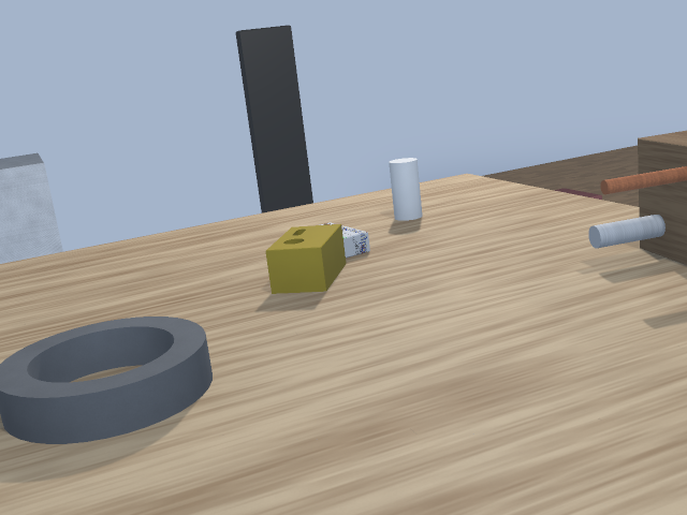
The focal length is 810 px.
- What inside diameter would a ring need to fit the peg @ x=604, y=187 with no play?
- 0.9 cm
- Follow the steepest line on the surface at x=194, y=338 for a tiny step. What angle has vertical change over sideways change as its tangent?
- 0°
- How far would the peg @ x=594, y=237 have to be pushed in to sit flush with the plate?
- 4.9 cm
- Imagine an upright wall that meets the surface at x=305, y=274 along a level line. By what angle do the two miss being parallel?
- 0°
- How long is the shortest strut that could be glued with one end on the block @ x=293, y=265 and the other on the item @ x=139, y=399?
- 11.2 cm
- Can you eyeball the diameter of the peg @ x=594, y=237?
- 1.6 cm
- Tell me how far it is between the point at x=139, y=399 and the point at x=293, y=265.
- 20.2 cm
